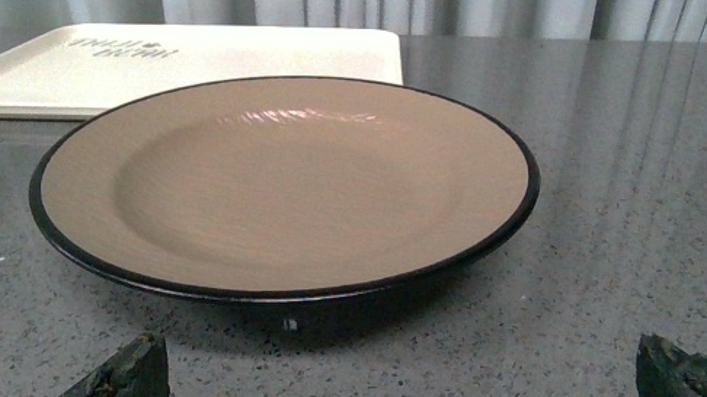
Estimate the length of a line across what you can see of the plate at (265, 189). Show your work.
Actual size ≈ 21.0 cm
Edge pixels: (29, 189), (537, 189)
Size in the image = 537 - 29 = 508 px
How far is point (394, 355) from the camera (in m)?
0.225
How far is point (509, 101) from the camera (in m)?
0.497
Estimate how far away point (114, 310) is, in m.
0.247
